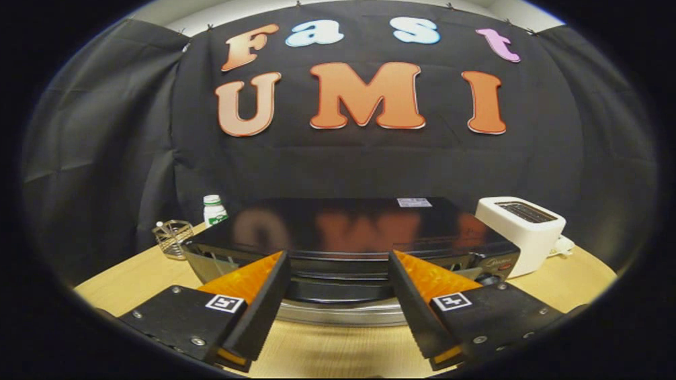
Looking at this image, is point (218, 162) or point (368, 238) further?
point (218, 162)

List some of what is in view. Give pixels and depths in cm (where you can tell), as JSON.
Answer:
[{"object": "white pop-up toaster", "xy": [522, 230], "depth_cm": 26.2}, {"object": "wire basket", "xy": [173, 238]}, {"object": "small white bottle", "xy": [214, 209], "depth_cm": 38.8}, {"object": "toaster oven", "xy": [351, 237], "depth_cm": 22.0}, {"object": "wooden table", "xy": [334, 352]}]

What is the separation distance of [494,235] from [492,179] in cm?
55.8

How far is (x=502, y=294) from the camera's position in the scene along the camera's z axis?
64mm

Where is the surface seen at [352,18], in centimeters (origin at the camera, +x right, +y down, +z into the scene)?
(4.8, -67.3, 52.5)

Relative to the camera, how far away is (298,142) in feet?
2.223

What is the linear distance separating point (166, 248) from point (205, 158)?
1.518 ft

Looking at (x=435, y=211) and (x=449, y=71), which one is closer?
(x=435, y=211)

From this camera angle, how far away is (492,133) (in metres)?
0.571

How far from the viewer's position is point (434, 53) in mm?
528

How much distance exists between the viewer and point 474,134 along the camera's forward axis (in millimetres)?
584

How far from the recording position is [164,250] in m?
0.415

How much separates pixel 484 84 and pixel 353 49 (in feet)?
1.492

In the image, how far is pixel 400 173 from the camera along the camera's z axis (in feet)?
2.154

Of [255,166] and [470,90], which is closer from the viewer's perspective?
[470,90]

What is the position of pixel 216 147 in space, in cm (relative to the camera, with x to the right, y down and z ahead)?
(-46.3, -18.2, 73.3)

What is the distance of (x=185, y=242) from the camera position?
0.193 meters

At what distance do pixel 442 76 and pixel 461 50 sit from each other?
161 millimetres
